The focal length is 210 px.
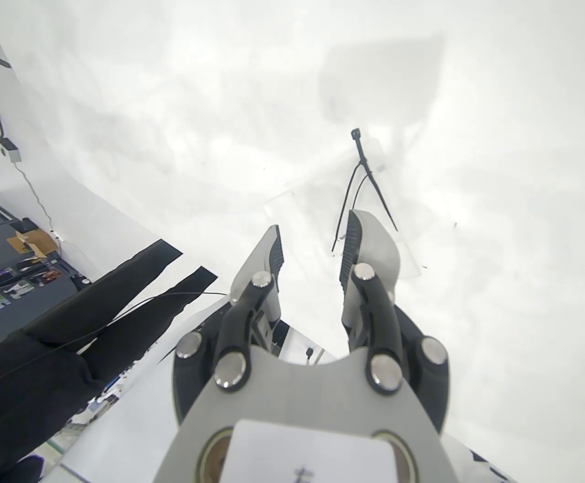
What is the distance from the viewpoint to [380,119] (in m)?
0.138

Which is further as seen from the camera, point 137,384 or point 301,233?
point 137,384

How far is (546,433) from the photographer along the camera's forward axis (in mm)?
224

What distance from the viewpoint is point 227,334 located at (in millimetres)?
67

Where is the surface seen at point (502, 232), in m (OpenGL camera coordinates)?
(0.136, -0.005, -0.144)

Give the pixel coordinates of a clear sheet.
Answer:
[298, 205]

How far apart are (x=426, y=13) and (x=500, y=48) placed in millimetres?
41

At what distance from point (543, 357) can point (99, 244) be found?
342.3 centimetres

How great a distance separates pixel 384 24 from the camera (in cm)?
11.4

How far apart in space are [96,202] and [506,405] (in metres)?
2.745

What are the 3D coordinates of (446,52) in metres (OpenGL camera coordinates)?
(0.074, 0.094, -0.111)

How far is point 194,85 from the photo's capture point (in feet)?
0.582

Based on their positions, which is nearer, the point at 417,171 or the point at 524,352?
the point at 417,171

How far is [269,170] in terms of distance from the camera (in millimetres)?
193

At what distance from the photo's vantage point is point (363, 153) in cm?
15.3

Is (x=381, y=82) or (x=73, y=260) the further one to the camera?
(x=73, y=260)

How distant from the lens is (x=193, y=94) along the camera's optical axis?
18.3cm

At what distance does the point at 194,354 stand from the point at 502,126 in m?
0.185
